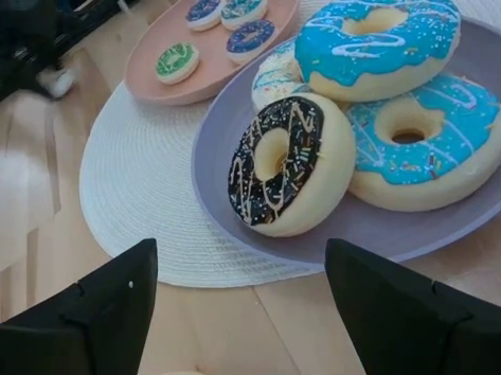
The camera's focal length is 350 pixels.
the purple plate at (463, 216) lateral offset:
right 104 millimeters
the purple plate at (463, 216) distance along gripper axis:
45 millimeters
